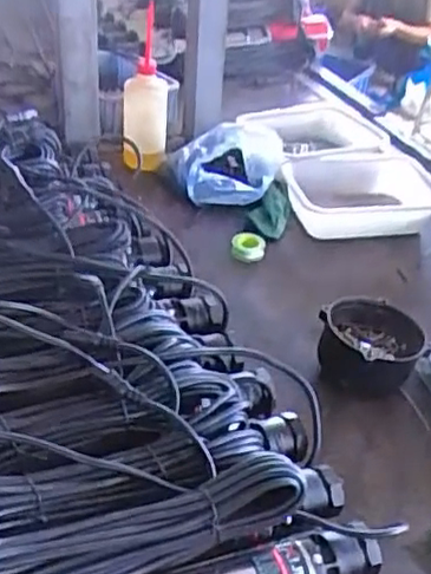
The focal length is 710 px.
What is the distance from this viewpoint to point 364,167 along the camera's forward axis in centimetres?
131.5

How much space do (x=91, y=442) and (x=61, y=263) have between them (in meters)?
0.276

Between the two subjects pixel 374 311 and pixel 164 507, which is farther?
pixel 374 311

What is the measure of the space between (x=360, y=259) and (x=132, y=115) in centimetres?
46.4

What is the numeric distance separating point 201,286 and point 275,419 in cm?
22.3

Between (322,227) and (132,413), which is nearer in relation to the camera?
(132,413)

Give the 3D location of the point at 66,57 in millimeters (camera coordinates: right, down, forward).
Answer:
(-258, -385, 1288)

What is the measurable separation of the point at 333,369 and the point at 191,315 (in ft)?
0.655

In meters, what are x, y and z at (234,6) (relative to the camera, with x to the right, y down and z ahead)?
(0.038, -0.632, 1.784)

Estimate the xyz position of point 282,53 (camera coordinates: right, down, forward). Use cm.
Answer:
(16.3, -56.8, 191.9)

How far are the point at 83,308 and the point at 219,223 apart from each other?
44.4 cm

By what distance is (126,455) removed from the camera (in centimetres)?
65.9

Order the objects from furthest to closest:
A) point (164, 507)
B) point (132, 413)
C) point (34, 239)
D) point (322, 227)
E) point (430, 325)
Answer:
point (322, 227) → point (430, 325) → point (34, 239) → point (132, 413) → point (164, 507)

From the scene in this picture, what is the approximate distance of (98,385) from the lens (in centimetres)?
69.2

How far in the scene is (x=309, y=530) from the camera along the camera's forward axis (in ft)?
2.171

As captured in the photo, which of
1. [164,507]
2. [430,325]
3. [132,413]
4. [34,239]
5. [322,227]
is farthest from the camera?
[322,227]

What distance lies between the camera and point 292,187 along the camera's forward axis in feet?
4.247

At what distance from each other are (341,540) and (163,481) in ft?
0.588

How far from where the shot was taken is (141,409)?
686 millimetres

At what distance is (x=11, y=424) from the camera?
0.666m

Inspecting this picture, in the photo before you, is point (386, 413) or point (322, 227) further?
point (322, 227)

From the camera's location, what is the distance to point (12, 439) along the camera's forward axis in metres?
0.639

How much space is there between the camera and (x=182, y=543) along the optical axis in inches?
23.07
